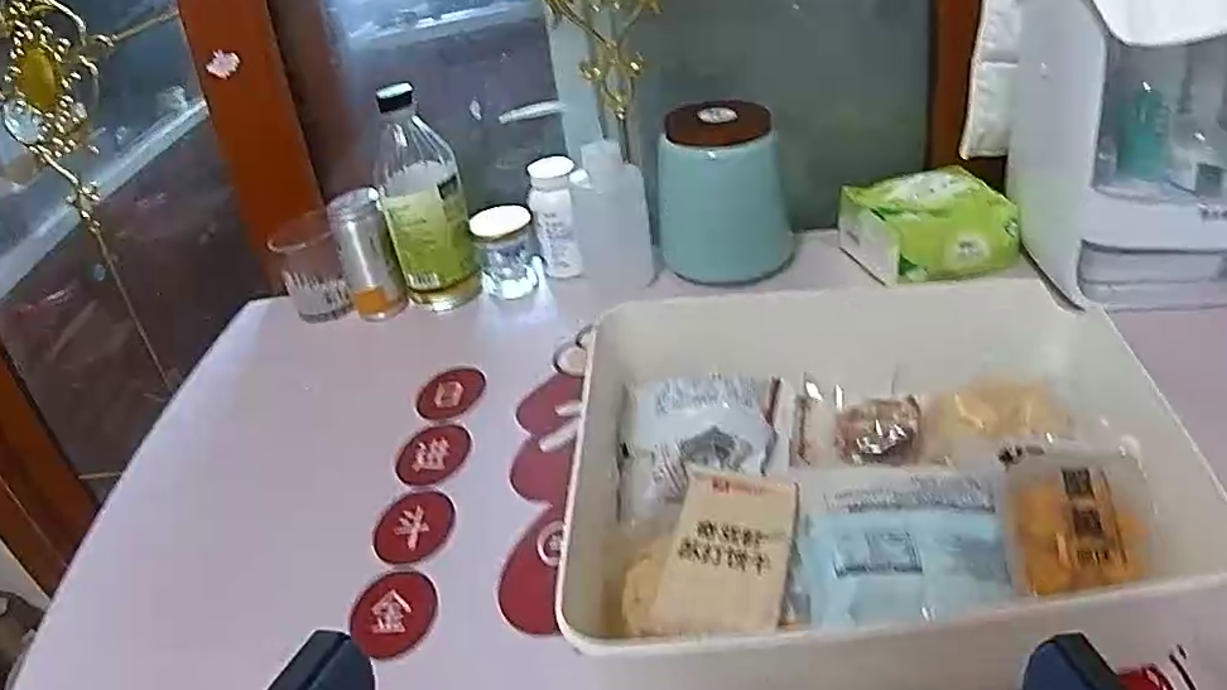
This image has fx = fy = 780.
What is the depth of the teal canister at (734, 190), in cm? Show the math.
Real size ≈ 10.1 cm
Endpoints: (658, 197), (782, 187)
Size in the image = sqrt((782 - 658)^2 + (197 - 187)^2) = 124 px
Depth = focal length * real size / size in the image = 780 * 10.1 / 124 = 63.5 cm
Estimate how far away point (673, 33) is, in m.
0.63
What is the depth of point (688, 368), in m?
0.50
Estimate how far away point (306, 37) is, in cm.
58.9
